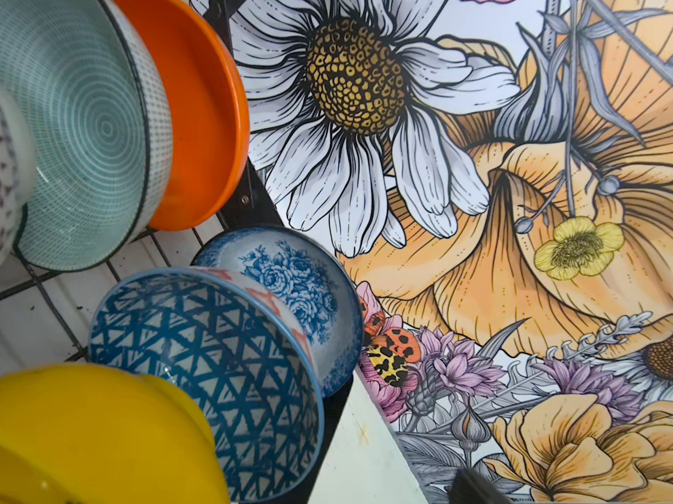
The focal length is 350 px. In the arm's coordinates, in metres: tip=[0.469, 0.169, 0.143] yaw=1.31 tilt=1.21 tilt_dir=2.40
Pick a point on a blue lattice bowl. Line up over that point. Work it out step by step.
Blue lattice bowl: pixel (208, 381)
Going straight down, the gripper lands at: (220, 492)
Gap right in the image ≈ 0.047 m, after correcting for the viewing angle (in raw pixels, the point is left of the landing spot)
Gap up in the image ≈ 0.055 m
Image right, in the arm's axes = (cos(yaw), sin(yaw)) = (cos(1.31), sin(1.31)) = (0.258, 0.966)
Image up, in the arm's axes = (-sin(yaw), cos(yaw)) = (-0.966, 0.258)
Move = gap right · image right + gap up · image up = 0.047 · (0.258, 0.966) + 0.055 · (-0.966, 0.258) = (-0.041, 0.060) m
Target = tip + move = (0.469, 0.169) + (-0.041, 0.060) = (0.428, 0.229) m
Length of the move = √((-0.041)² + 0.060²) = 0.073 m
Lined up before moving (within 0.02 m)? 0.073 ≥ 0.02, so no
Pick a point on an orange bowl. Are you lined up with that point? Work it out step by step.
Orange bowl: pixel (203, 110)
Going straight down, the gripper lands at: (220, 492)
Gap right in the image ≈ -0.012 m
Gap up in the image ≈ 0.186 m
Image right, in the arm's axes = (cos(yaw), sin(yaw)) = (cos(1.31), sin(1.31)) = (0.258, 0.966)
Image up, in the arm's axes = (-sin(yaw), cos(yaw)) = (-0.966, 0.258)
Move = gap right · image right + gap up · image up = -0.012 · (0.258, 0.966) + 0.186 · (-0.966, 0.258) = (-0.183, 0.036) m
Target = tip + move = (0.469, 0.169) + (-0.183, 0.036) = (0.286, 0.205) m
Length of the move = √((-0.183)² + 0.036²) = 0.187 m
Lined up (within 0.02 m)? 0.187 ≥ 0.02, so no
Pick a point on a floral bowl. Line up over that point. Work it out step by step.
Floral bowl: pixel (290, 283)
Going straight down, the gripper lands at: (220, 492)
Gap right in the image ≈ 0.090 m
Gap up in the image ≈ 0.128 m
Image right, in the arm's axes = (cos(yaw), sin(yaw)) = (cos(1.31), sin(1.31)) = (0.258, 0.966)
Image up, in the arm's axes = (-sin(yaw), cos(yaw)) = (-0.966, 0.258)
Move = gap right · image right + gap up · image up = 0.090 · (0.258, 0.966) + 0.128 · (-0.966, 0.258) = (-0.100, 0.120) m
Target = tip + move = (0.469, 0.169) + (-0.100, 0.120) = (0.369, 0.289) m
Length of the move = √((-0.100)² + 0.120²) = 0.156 m
Lined up before moving (within 0.02 m)? 0.156 ≥ 0.02, so no
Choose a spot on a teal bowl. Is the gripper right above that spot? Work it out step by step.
Teal bowl: pixel (74, 120)
Going straight down, the gripper lands at: (220, 492)
Gap right in the image ≈ -0.062 m
Gap up in the image ≈ 0.157 m
Image right, in the arm's axes = (cos(yaw), sin(yaw)) = (cos(1.31), sin(1.31)) = (0.258, 0.966)
Image up, in the arm's axes = (-sin(yaw), cos(yaw)) = (-0.966, 0.258)
Move = gap right · image right + gap up · image up = -0.062 · (0.258, 0.966) + 0.157 · (-0.966, 0.258) = (-0.168, -0.019) m
Target = tip + move = (0.469, 0.169) + (-0.168, -0.019) = (0.301, 0.150) m
Length of the move = √((-0.168)² + (-0.019)²) = 0.169 m
Lined up (within 0.02 m)? 0.169 ≥ 0.02, so no
